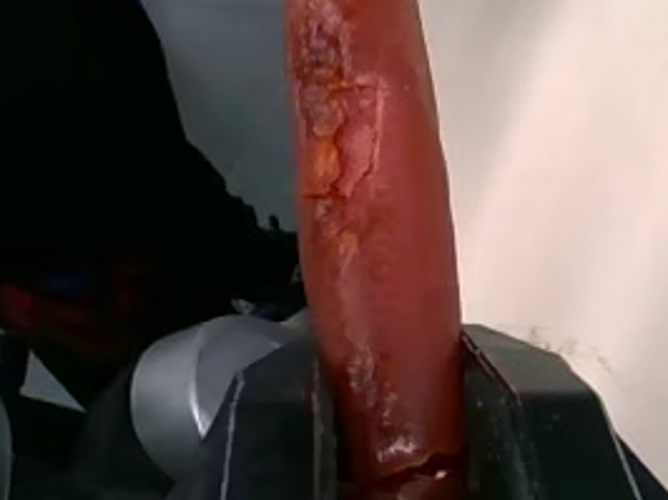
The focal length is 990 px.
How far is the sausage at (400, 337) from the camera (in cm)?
8.9
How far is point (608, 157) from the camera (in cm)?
29.3
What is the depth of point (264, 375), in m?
0.082
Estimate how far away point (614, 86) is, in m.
0.304
